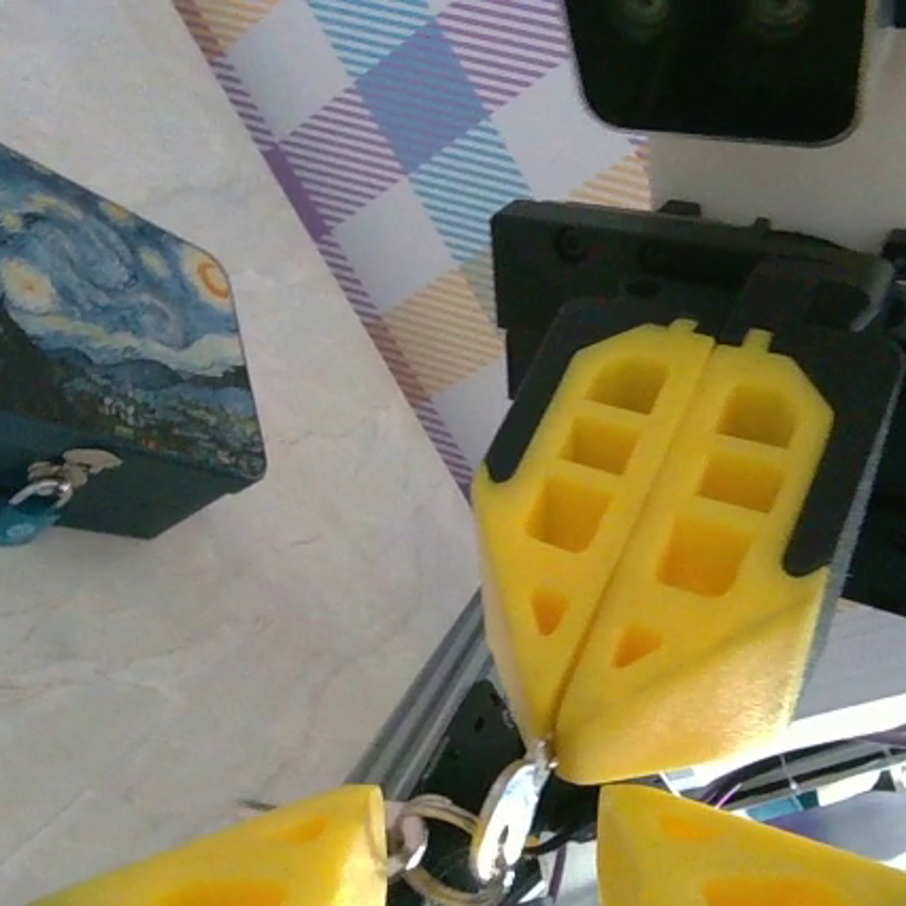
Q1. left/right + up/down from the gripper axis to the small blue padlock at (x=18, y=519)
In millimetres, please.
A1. 185 mm left, 74 mm down

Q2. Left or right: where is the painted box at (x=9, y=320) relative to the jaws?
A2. Left

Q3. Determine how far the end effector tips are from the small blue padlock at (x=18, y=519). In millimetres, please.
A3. ~301 mm

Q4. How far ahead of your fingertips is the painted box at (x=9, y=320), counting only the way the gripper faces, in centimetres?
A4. ~22.8 cm

